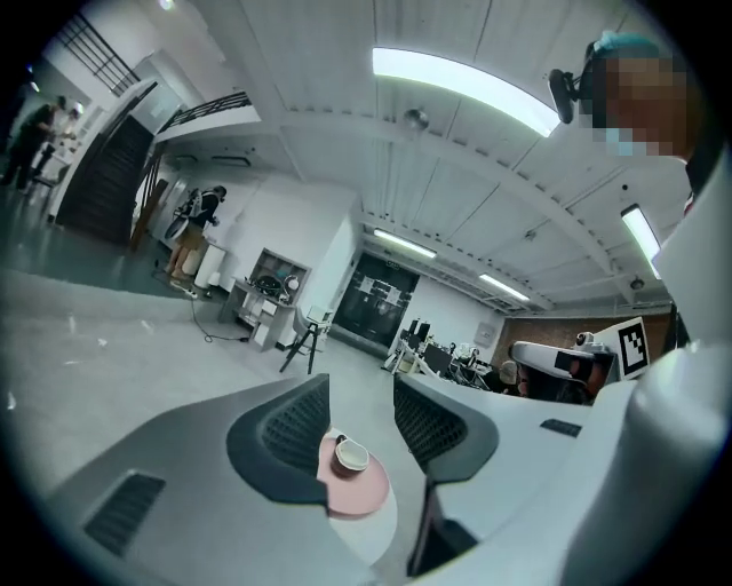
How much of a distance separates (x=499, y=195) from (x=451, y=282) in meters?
3.437

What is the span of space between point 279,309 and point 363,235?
323.3 centimetres

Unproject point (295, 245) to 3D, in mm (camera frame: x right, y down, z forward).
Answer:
(-1184, -802, 2804)

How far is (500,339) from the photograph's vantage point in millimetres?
5011

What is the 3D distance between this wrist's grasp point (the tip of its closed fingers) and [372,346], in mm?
4968

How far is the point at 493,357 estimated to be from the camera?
492.9 cm

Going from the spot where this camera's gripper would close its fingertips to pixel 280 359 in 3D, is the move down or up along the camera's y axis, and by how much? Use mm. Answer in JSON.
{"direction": "down", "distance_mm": 943}

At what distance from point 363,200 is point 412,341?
10.176 feet

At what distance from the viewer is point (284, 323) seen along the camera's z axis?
8.395 ft

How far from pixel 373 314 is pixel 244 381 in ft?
12.441

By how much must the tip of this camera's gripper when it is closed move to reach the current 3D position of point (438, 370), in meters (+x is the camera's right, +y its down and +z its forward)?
(0.810, 0.814, 1.642)

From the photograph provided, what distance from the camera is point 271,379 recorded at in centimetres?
175.3

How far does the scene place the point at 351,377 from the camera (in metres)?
2.861

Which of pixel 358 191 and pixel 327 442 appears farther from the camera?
pixel 358 191

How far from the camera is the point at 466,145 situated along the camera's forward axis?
1.373m

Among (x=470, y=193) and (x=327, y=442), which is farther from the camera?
(x=470, y=193)

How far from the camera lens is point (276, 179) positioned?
3072 millimetres

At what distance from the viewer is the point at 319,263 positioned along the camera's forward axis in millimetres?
2745

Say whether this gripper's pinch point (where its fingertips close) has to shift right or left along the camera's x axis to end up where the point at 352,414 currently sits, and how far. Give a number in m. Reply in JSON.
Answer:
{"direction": "left", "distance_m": 0.149}

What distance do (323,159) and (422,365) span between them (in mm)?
3597

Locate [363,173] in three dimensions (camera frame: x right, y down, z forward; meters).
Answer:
(-0.029, -1.949, 2.521)

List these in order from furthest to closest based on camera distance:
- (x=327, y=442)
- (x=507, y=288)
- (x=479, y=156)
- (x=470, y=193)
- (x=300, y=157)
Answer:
(x=507, y=288) > (x=300, y=157) > (x=470, y=193) > (x=479, y=156) > (x=327, y=442)

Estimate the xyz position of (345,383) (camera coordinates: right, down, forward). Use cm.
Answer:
(-29.5, 143.2, 251.8)

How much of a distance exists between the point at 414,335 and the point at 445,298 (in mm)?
2314

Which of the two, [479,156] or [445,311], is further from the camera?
[445,311]

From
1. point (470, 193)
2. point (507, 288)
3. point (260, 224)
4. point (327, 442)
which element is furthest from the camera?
point (507, 288)

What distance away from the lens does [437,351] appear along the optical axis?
200.8 cm
